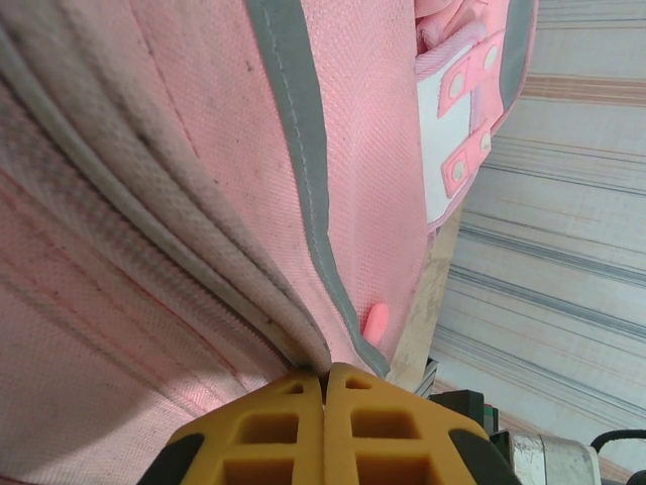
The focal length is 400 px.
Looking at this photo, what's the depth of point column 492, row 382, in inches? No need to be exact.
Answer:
26 inches
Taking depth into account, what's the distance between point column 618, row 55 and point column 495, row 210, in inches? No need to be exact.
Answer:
10 inches
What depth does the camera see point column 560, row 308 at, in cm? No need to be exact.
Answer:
58 centimeters
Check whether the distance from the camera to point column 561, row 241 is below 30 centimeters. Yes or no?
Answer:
No
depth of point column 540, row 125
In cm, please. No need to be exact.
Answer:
55 centimeters
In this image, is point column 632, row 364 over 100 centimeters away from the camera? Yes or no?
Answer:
No
